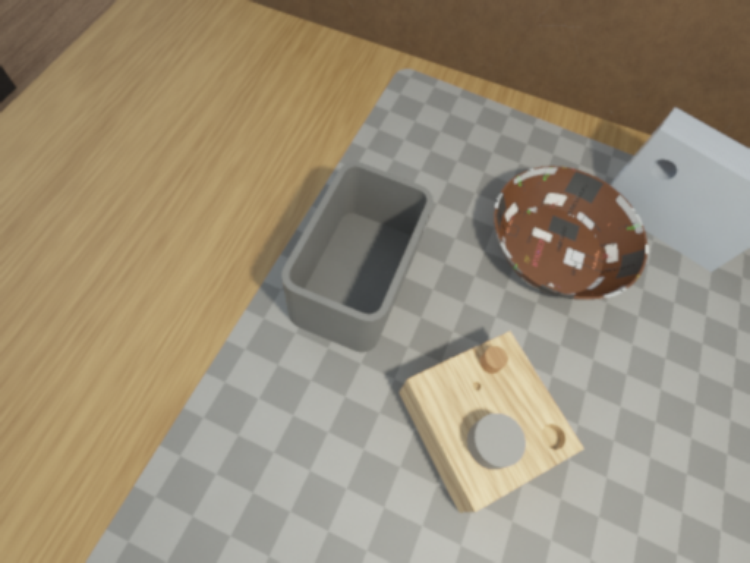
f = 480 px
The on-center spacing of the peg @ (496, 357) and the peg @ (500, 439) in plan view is 56 mm.
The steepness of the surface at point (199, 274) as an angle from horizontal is 0 deg.
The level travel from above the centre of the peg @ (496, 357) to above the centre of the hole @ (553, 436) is 63 mm.
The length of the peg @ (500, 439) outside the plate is 19 mm.
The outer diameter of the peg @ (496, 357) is 16 mm.
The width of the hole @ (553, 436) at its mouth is 17 mm.
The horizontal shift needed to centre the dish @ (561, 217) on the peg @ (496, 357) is 149 mm.
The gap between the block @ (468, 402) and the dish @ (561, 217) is 51 mm.
